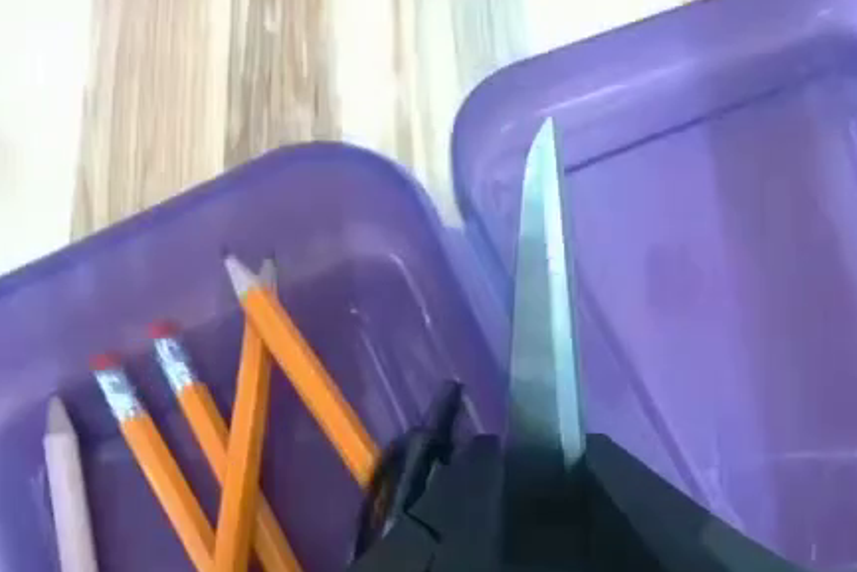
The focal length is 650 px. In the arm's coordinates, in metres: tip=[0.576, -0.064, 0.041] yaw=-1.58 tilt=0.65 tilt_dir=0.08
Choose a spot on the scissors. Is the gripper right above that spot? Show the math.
Scissors: pixel (541, 287)
Where the gripper would land: (532, 459)
Gap right in the image ≈ 0.001 m
Gap up in the image ≈ 0.022 m
Image right, in the arm's axes = (cos(yaw), sin(yaw)) = (cos(-1.58), sin(-1.58)) = (-0.009, -1.000)
Image up, in the arm's axes = (-sin(yaw), cos(yaw)) = (1.000, -0.009)
Move = gap right * image right + gap up * image up = 0.001 * (-0.009, -1.000) + 0.022 * (1.000, -0.009) = (0.022, -0.001) m
New position = tip + move = (0.576, -0.064) + (0.022, -0.001) = (0.598, -0.065) m
Length of the move = sqrt(0.022^2 + (-0.001)^2) = 0.022 m
Lined up (within 0.02 m)? 0.022 >= 0.02, so no
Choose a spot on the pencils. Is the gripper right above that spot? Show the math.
Pencils: pixel (212, 456)
Where the gripper would land: (532, 459)
Gap right in the image ≈ -0.073 m
Gap up in the image ≈ 0.005 m
Image right, in the arm's axes = (cos(yaw), sin(yaw)) = (cos(-1.58), sin(-1.58)) = (-0.009, -1.000)
Image up, in the arm's axes = (-sin(yaw), cos(yaw)) = (1.000, -0.009)
Move = gap right * image right + gap up * image up = -0.073 * (-0.009, -1.000) + 0.005 * (1.000, -0.009) = (0.006, 0.073) m
New position = tip + move = (0.576, -0.064) + (0.006, 0.073) = (0.582, 0.009) m
Length of the move = sqrt(0.006^2 + 0.073^2) = 0.073 m
Lined up (within 0.02 m)? 0.073 >= 0.02, so no
